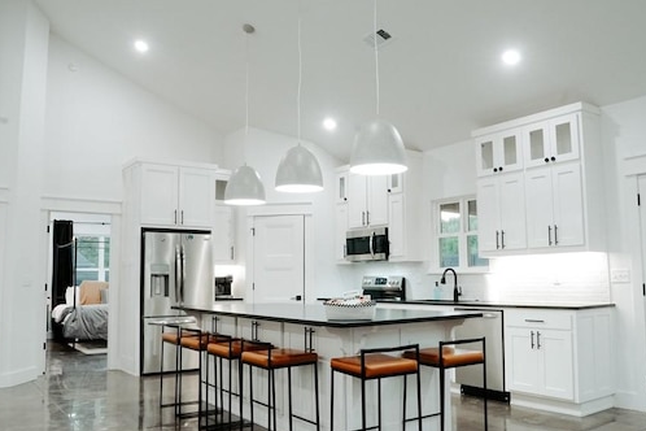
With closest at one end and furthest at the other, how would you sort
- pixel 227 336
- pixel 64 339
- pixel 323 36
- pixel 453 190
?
pixel 227 336 < pixel 323 36 < pixel 453 190 < pixel 64 339

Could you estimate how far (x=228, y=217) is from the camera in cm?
805

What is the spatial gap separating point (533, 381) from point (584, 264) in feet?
4.04

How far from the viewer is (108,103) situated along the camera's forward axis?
7.64 metres

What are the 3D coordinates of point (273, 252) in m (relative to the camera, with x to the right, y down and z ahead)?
(-0.68, 0.51, 7.68)

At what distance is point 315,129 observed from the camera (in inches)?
293

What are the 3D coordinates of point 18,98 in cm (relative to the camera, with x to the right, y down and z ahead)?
(-337, -130, 635)

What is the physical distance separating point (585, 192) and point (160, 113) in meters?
5.74

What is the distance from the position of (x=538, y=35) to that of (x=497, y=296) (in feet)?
8.96

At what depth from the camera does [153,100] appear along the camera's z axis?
802cm

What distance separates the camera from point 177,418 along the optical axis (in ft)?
15.4

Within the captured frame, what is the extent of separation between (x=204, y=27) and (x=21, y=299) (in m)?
3.59

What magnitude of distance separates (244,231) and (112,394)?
9.25ft

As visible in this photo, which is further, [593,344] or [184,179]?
[184,179]

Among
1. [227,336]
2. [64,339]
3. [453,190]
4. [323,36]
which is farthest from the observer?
[64,339]

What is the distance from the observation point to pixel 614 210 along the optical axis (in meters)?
5.07

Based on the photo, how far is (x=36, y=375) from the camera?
21.5ft

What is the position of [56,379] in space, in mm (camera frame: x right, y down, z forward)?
(-3048, 1880, 6496)

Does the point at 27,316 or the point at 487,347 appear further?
the point at 27,316

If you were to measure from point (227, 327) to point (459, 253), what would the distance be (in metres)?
2.95

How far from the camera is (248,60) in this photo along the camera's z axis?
6.39 m

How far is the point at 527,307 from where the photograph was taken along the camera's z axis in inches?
197

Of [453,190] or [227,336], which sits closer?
[227,336]
